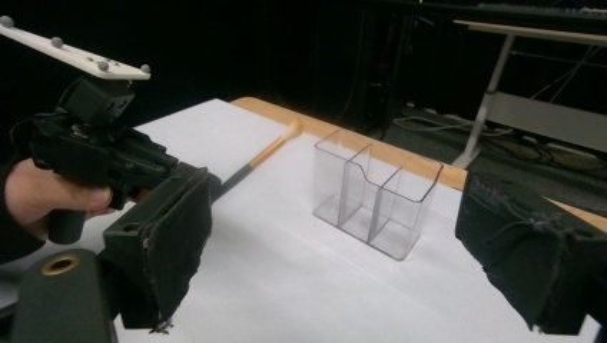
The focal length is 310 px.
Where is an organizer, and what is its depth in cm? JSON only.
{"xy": [374, 193], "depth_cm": 32.0}
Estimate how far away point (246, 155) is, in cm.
52.1
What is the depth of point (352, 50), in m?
1.529
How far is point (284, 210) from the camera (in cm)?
40.8
